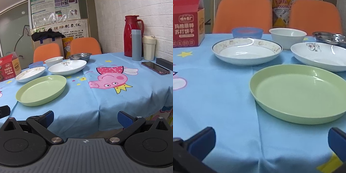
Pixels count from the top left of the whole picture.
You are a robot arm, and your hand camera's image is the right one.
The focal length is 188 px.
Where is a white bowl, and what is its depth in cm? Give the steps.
Position in the image: (287, 37)
Opposite edges: (271, 38), (303, 38)
Size in the image = 303 - 271 = 32 px
Real size ≈ 9.3 cm
Depth = focal length × real size / size in the image = 188 × 9.3 / 32 = 54.6 cm
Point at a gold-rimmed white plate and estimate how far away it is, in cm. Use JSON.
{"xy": [247, 51], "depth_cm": 49.0}
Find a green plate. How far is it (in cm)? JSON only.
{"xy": [302, 92], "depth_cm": 33.0}
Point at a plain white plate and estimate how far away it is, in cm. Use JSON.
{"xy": [324, 55], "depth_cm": 51.3}
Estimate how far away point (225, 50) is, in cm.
48.0
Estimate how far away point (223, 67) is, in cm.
40.2
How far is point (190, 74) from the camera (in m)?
0.36
